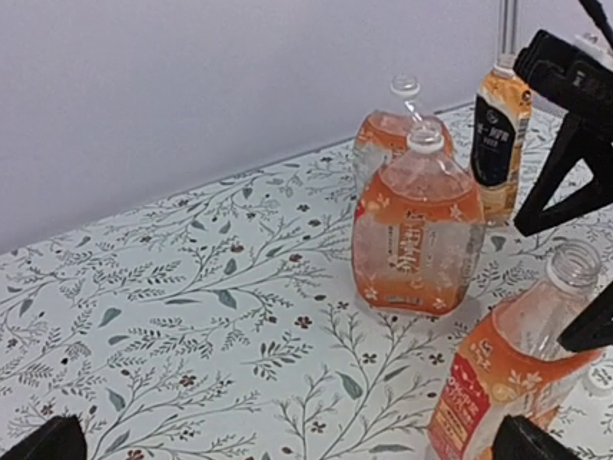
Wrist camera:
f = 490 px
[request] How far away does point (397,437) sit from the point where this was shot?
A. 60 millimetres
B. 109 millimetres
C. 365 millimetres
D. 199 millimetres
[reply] C.
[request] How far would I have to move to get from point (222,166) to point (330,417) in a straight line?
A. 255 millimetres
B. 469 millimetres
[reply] B.
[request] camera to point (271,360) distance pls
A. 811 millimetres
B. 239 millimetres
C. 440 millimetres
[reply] C.
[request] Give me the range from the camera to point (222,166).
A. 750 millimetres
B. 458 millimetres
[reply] A.
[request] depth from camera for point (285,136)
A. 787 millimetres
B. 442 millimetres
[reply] A.
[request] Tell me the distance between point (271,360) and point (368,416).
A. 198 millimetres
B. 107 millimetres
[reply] B.
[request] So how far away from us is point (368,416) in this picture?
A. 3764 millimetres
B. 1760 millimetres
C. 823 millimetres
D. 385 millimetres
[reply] D.
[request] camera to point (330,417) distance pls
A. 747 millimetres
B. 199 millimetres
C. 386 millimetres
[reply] C.
